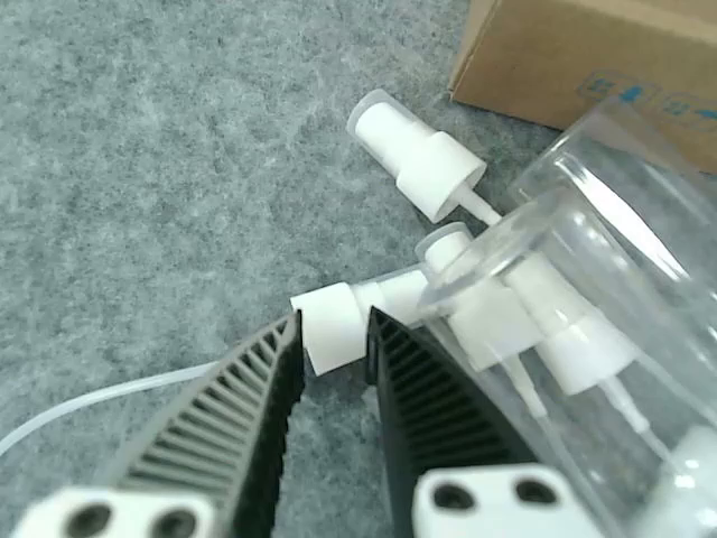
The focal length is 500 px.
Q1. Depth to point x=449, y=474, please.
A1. 3.2 in, roughly.

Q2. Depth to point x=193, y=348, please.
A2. 6.3 in, roughly.

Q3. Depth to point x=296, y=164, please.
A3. 6.8 in, roughly.

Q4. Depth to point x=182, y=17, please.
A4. 7.4 in, roughly.

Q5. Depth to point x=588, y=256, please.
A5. 6.0 in, roughly.

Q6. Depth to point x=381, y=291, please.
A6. 6.2 in, roughly.

